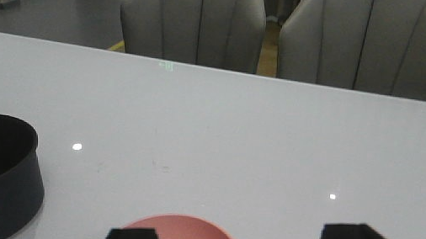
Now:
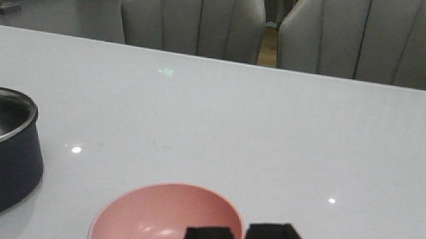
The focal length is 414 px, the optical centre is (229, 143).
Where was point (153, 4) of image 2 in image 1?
[153, 7]
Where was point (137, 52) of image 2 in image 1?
[137, 61]
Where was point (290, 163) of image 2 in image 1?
[289, 184]
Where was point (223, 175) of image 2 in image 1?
[222, 197]
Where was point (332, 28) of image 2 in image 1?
[332, 32]
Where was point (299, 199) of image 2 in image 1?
[298, 223]
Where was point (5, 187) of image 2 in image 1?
[5, 217]
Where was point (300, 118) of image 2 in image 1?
[300, 133]
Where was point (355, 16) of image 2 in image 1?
[356, 20]
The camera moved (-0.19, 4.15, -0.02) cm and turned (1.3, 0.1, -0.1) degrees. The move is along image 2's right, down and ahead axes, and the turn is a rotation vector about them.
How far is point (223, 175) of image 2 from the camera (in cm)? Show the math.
In image 1: (222, 197)
Lens distortion: small
Without the rotation = (222, 197) rotated by (-1.3, -0.1, 0.1) degrees = (221, 207)
Disparity in y = 207 - 175 = 32 px
Pixels from centre = 207 - 143 = 64 px
Depth = (focal length * move down - pixels from centre * move ahead) / disparity = (414 * 4.15 - 64 * (-0.02)) / 32 = (1718.1 - (-1.28)) / 32 = 1719.38 / 32 = 53.7 cm
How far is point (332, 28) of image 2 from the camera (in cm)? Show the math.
In image 1: (332, 32)
Lens distortion: small
Without the rotation = (332, 32) rotated by (-1.3, -0.1, 0.1) degrees = (331, 42)
Disparity in y = 42 - 28 = 14 px
Pixels from centre = 42 - 143 = -101 px
Depth = (focal length * move down - pixels from centre * move ahead) / disparity = (414 * 4.15 - (-101) * (-0.02)) / 14 = (1718.1 - 2.02) / 14 = 1716.08 / 14 = 122.6 cm
